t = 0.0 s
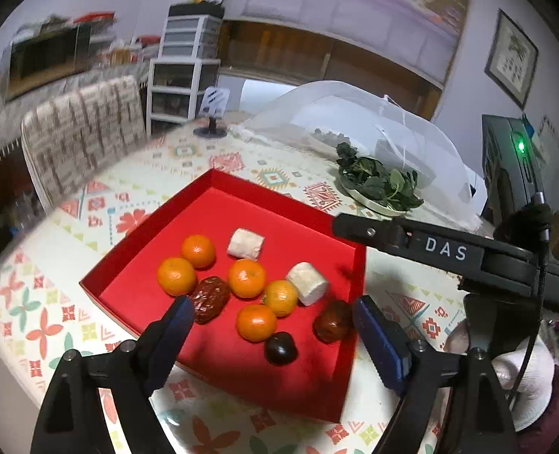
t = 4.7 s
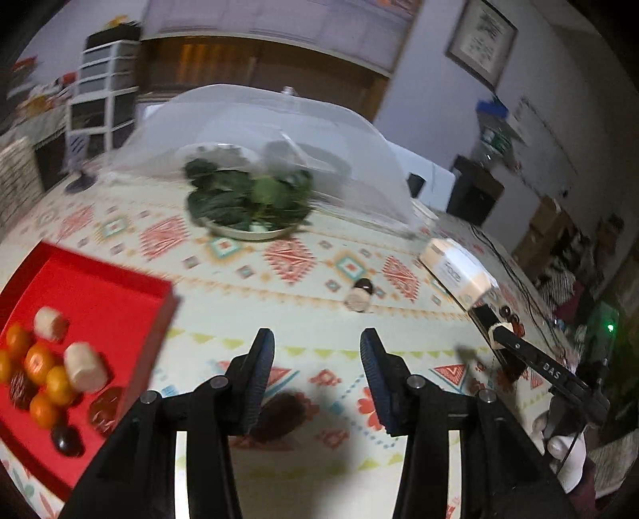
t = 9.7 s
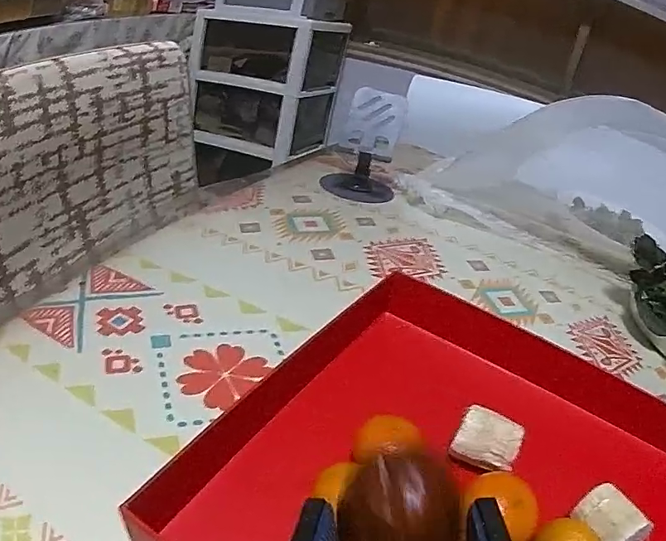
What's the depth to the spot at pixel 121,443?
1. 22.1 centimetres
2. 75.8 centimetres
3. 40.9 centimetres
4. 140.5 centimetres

1. 22.1 centimetres

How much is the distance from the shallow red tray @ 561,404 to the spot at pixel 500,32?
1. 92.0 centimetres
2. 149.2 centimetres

2. 149.2 centimetres

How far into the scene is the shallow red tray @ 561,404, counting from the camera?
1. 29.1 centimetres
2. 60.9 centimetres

1. 29.1 centimetres

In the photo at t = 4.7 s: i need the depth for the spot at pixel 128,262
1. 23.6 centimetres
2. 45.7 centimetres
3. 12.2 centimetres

1. 23.6 centimetres

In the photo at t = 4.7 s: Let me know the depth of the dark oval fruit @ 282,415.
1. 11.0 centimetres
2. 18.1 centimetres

2. 18.1 centimetres

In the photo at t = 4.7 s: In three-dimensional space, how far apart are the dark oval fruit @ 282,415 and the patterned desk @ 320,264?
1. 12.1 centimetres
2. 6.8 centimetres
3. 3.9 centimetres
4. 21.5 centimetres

4. 21.5 centimetres

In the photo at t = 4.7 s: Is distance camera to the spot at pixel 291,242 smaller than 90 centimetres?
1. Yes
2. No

1. Yes

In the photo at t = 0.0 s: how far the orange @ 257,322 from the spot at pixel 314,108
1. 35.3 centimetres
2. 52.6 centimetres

2. 52.6 centimetres

